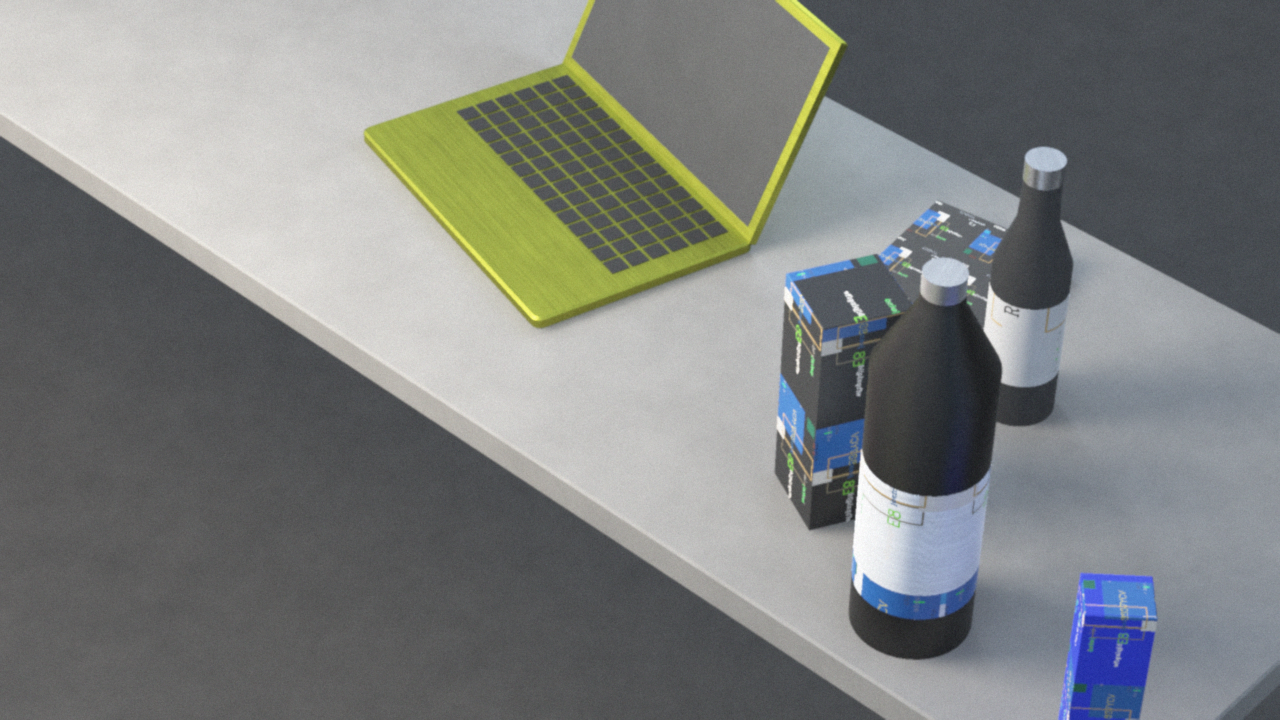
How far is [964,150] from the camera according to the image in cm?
363.7

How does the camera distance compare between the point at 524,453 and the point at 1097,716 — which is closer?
the point at 1097,716

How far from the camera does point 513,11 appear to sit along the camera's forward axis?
2.667 metres

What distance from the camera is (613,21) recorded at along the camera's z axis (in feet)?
8.302

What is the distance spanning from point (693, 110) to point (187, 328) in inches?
42.48

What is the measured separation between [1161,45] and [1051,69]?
0.531 feet

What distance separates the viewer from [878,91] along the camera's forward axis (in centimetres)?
373.3

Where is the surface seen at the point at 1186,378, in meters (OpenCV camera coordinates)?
(0.428, 0.014, 2.280)

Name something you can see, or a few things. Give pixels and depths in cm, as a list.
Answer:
- laptop (621, 149): 248.4 cm

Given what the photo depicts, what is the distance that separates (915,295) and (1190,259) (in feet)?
4.040

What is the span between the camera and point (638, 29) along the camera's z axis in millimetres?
2504

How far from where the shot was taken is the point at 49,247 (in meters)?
3.460

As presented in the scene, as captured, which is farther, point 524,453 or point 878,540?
point 524,453

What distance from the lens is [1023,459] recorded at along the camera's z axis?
7.232ft

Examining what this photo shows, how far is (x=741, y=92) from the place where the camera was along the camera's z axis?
2.399 meters

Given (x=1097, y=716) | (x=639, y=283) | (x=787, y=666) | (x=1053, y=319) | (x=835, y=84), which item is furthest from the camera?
(x=835, y=84)

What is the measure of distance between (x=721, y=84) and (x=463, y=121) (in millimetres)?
240

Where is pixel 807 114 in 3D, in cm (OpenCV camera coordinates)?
(13.4, -19.7, 233.8)
